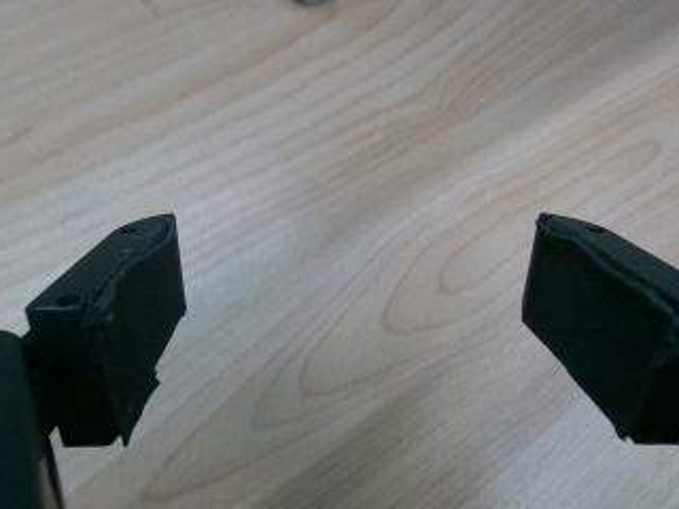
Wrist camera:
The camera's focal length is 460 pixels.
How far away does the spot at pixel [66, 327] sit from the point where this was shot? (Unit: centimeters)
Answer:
6.6 cm
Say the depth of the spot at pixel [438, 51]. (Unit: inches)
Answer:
7.4 in
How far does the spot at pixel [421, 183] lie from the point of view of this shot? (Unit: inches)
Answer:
6.3 in
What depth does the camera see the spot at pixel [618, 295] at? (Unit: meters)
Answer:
0.079 m
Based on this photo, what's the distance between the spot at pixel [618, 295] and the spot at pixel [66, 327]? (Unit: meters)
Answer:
0.088 m
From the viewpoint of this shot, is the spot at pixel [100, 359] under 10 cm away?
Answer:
yes
